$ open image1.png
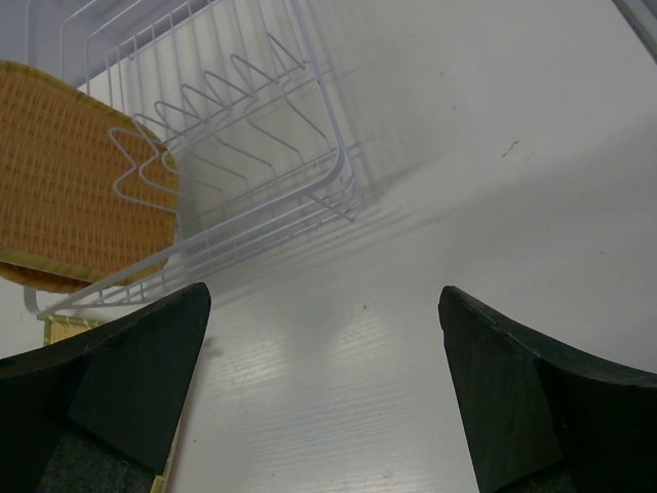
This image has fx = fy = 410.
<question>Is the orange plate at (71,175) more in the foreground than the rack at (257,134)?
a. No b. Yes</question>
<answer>b.</answer>
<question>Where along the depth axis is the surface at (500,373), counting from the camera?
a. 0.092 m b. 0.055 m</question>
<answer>a.</answer>
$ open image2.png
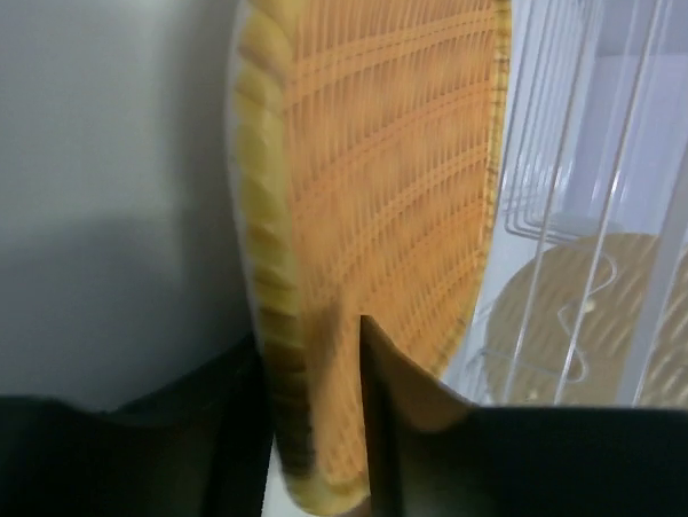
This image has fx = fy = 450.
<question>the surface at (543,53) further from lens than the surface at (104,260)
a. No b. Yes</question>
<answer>b.</answer>
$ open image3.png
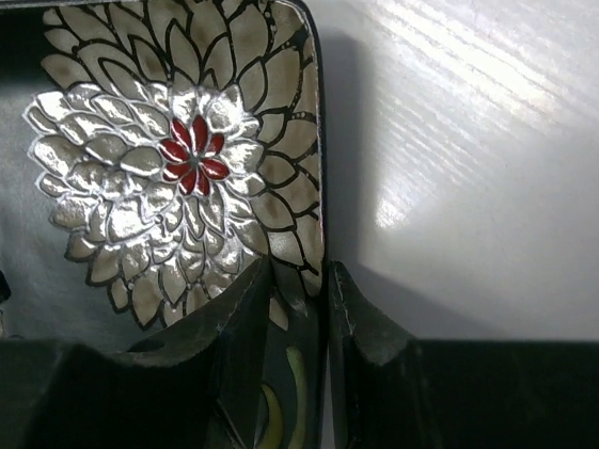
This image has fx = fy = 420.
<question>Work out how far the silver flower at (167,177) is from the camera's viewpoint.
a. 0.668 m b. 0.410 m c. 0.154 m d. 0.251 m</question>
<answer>c.</answer>
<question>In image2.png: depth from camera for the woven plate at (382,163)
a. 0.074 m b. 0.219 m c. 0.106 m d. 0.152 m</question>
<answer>d.</answer>
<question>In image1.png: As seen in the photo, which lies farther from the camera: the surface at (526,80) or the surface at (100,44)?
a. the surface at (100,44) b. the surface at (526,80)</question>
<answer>a.</answer>
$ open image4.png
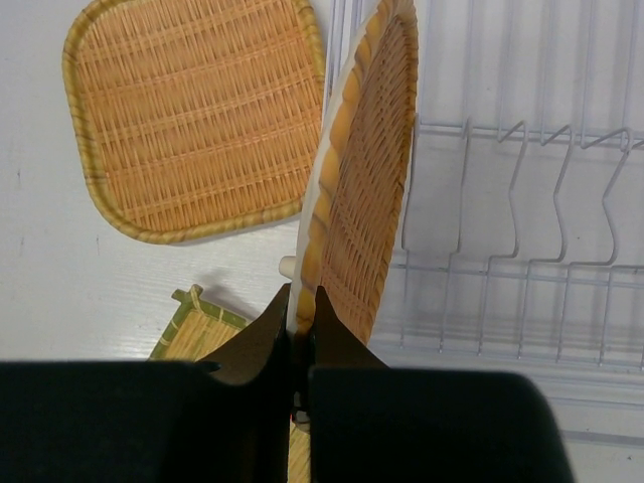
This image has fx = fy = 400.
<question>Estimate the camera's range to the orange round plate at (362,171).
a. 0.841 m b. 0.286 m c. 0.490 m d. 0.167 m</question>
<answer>d.</answer>
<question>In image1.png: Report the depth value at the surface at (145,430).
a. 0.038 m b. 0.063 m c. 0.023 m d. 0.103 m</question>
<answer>d.</answer>
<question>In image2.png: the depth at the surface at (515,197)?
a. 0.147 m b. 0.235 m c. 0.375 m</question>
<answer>c.</answer>
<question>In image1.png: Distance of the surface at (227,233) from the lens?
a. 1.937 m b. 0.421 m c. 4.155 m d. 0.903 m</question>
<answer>b.</answer>
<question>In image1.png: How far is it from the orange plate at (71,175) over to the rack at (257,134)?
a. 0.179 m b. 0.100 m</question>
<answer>a.</answer>
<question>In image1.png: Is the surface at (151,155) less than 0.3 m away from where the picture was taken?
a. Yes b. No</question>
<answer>b.</answer>
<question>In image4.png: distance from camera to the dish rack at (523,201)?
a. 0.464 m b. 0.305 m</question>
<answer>b.</answer>
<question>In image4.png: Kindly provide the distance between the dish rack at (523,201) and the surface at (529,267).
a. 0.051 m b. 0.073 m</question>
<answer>a.</answer>
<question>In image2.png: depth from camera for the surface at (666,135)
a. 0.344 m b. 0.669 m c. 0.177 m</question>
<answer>b.</answer>
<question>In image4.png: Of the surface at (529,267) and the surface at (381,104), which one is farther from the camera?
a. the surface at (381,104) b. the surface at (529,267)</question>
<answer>b.</answer>
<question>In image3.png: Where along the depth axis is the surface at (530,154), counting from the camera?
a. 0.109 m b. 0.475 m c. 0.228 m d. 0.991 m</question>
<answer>a.</answer>
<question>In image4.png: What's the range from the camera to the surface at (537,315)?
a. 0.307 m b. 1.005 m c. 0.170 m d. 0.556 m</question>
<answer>a.</answer>
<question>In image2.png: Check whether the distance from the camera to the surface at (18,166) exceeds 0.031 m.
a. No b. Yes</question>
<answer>b.</answer>
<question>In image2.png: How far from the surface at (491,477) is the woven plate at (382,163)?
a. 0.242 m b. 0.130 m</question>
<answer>b.</answer>
